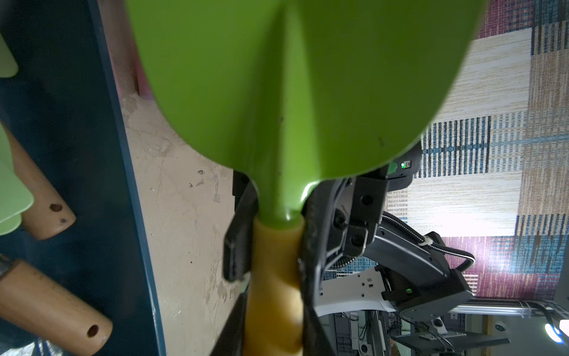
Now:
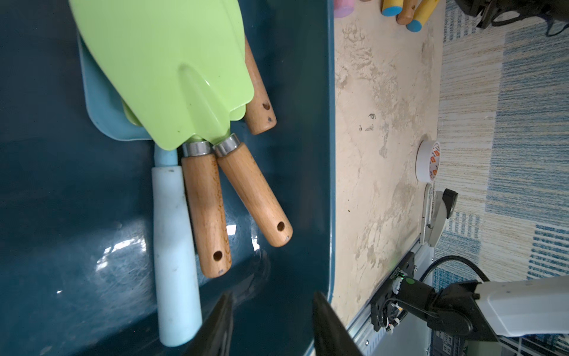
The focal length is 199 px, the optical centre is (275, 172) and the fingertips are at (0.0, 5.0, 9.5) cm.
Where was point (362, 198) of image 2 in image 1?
[203, 244]
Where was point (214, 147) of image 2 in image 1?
out of view
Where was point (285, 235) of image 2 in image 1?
[101, 337]
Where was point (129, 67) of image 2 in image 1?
out of view
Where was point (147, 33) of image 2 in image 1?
out of view
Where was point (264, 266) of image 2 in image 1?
out of view
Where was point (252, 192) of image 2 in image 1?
[41, 314]
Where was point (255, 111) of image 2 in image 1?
[39, 217]
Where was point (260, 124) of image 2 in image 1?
[47, 229]
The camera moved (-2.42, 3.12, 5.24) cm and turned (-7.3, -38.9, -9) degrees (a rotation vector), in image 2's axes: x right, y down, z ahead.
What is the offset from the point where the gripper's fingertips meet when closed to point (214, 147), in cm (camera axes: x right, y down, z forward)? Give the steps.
Match in image 1: out of view, so can't triangulate
Estimated depth: about 13.0 cm
Right of the camera = (x - centre x) * depth / focal length = (214 - 275) * 13.0 / 199 = -4.0 cm
Down from the camera = (y - centre y) * depth / focal length = (147 - 172) * 13.0 / 199 = -1.6 cm
Offset = (right, down, depth) - fingertips = (-4.0, -1.6, 13.0) - (0.0, 5.0, 9.5) = (-4.0, -6.6, 3.5) cm
Between the fingers? no
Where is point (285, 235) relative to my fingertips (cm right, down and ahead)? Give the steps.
Match in image 1: (101, 337)
Lens distortion: small
Without the rotation = (101, 337) rotated by (7.3, 38.9, 9) degrees = (258, 252)
Shift in x = 258 - 285 = -27 px
Pixels from centre = 258 - 275 = -17 px
Depth = (focal length * move right - pixels from centre * move ahead) / shift = (199 * (-2.42) - (-17) * 5.24) / (-27) = (-481.58 - (-89.08)) / (-27) = -392.5 / (-27) = 14.5 cm
Right of the camera: about 0.7 cm
Down from the camera: about 4.3 cm
Offset = (right, down, depth) - fingertips = (0.7, 4.3, 14.5) - (0.0, 5.0, 9.5) = (0.7, -0.7, 5.0) cm
Between the fingers? no
